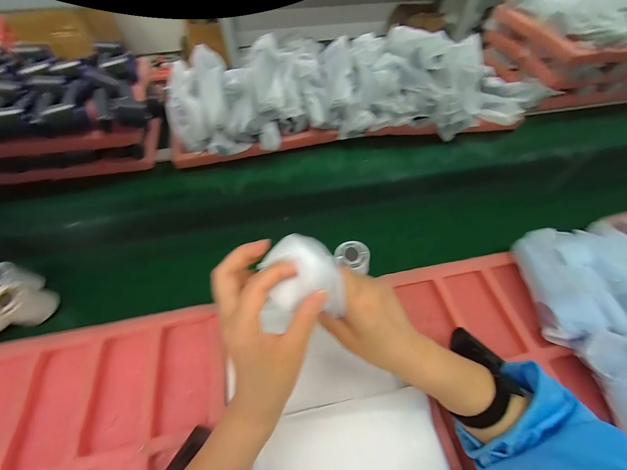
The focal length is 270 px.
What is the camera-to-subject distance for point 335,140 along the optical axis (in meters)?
0.698

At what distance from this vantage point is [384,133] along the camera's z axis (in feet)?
2.396

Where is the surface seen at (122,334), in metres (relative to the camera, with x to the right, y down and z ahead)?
(-0.288, 0.150, 0.406)

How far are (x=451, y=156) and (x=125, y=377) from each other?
902mm

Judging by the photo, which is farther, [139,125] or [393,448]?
[139,125]

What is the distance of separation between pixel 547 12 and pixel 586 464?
1.077 m

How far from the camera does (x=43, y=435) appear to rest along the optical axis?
0.335 metres

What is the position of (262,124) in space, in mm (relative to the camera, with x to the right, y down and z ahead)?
(-118, -256, 622)

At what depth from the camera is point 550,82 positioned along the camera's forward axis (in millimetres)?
746

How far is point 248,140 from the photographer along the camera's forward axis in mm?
648

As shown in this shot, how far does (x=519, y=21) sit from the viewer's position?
2.459 ft

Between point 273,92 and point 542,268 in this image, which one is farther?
point 273,92

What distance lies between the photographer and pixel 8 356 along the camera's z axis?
40.5 centimetres

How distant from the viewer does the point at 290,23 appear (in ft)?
7.608

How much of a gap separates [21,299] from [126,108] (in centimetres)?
40.4

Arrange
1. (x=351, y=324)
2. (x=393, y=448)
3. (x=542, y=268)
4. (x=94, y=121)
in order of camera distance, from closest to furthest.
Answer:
(x=351, y=324) → (x=393, y=448) → (x=542, y=268) → (x=94, y=121)

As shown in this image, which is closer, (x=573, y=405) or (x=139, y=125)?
(x=573, y=405)

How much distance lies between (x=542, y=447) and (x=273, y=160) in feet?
2.385

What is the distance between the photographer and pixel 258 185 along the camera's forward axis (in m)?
0.814

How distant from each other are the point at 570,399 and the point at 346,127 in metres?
0.623

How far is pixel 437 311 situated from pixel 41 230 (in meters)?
0.935

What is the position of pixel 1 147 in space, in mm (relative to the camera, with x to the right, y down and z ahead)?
(-617, -174, 531)

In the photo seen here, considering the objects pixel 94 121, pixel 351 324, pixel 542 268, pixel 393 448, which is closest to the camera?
pixel 351 324
